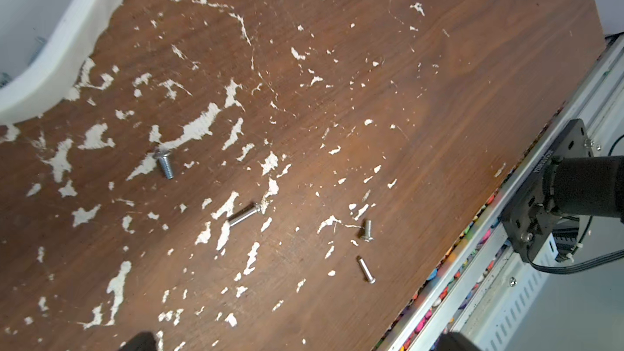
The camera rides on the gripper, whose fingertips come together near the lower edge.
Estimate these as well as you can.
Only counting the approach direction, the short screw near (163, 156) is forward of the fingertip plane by 99 millimeters.
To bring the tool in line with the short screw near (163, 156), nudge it left.
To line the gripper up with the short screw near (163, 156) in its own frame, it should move 77 millimeters left and 22 millimeters up.
